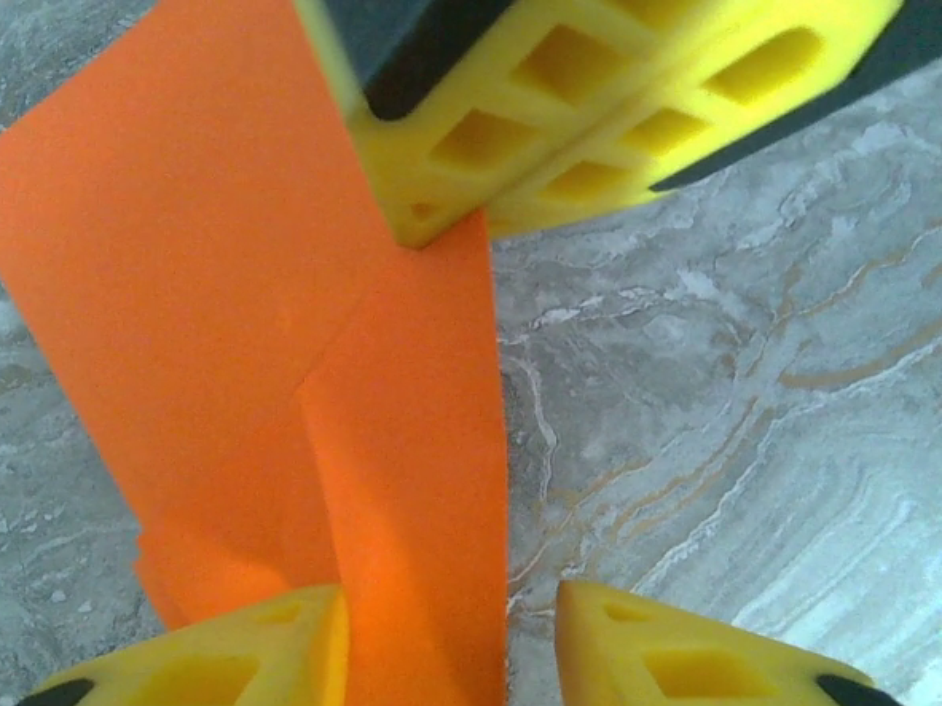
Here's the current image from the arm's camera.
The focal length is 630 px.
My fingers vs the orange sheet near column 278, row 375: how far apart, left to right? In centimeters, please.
Left 3.6 cm
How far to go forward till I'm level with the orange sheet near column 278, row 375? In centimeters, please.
Roughly 5.0 cm
